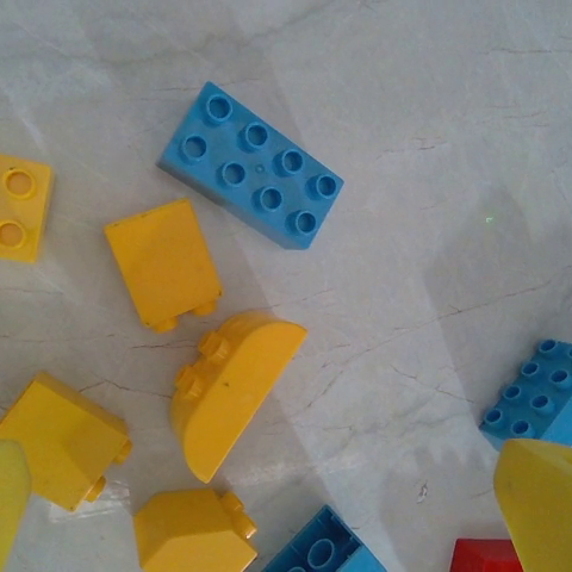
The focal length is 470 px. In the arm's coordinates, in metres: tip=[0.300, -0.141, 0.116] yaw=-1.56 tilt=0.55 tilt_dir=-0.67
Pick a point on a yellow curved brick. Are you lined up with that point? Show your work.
Yellow curved brick: pixel (229, 387)
Where the gripper would land: (183, 381)
Gap right in the picture ~ 0.014 m
Gap up in the picture ~ -0.001 m
Picture right, in the arm's axes = (cos(yaw), sin(yaw)) = (cos(-1.56), sin(-1.56)) = (0.011, -1.000)
Picture up, in the arm's axes = (-sin(yaw), cos(yaw)) = (1.000, 0.011)
Move = gap right * picture right + gap up * picture up = 0.014 * (0.011, -1.000) + (-0.001) * (1.000, 0.011) = (-0.001, -0.014) m
New position = tip + move = (0.300, -0.141) + (-0.001, -0.014) = (0.299, -0.155) m
Length of the move = sqrt((-0.001)**2 + (-0.014)**2) = 0.014 m
Lined up (within 0.02 m)? 0.014 < 0.02, so yes
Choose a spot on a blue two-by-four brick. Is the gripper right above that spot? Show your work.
Blue two-by-four brick: pixel (250, 180)
Where the gripper would land: (183, 381)
Gap right in the picture ~ 0.026 m
Gap up in the picture ~ 0.071 m
Picture right, in the arm's axes = (cos(yaw), sin(yaw)) = (cos(-1.56), sin(-1.56)) = (0.011, -1.000)
Picture up, in the arm's axes = (-sin(yaw), cos(yaw)) = (1.000, 0.011)
Move = gap right * picture right + gap up * picture up = 0.026 * (0.011, -1.000) + 0.071 * (1.000, 0.011) = (0.071, -0.025) m
New position = tip + move = (0.300, -0.141) + (0.071, -0.025) = (0.371, -0.166) m
Length of the move = sqrt(0.071**2 + (-0.025)**2) = 0.075 m
Lined up (within 0.02 m)? 0.075 >= 0.02, so no
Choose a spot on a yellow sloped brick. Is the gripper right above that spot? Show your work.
Yellow sloped brick: pixel (163, 260)
Where the gripper would land: (183, 381)
Gap right in the picture ~ -0.006 m
Gap up in the picture ~ 0.042 m
Picture right, in the arm's axes = (cos(yaw), sin(yaw)) = (cos(-1.56), sin(-1.56)) = (0.011, -1.000)
Picture up, in the arm's axes = (-sin(yaw), cos(yaw)) = (1.000, 0.011)
Move = gap right * picture right + gap up * picture up = -0.006 * (0.011, -1.000) + 0.042 * (1.000, 0.011) = (0.042, 0.006) m
New position = tip + move = (0.300, -0.141) + (0.042, 0.006) = (0.342, -0.135) m
Length of the move = sqrt(0.042**2 + 0.006**2) = 0.042 m
Lined up (within 0.02 m)? 0.042 >= 0.02, so no
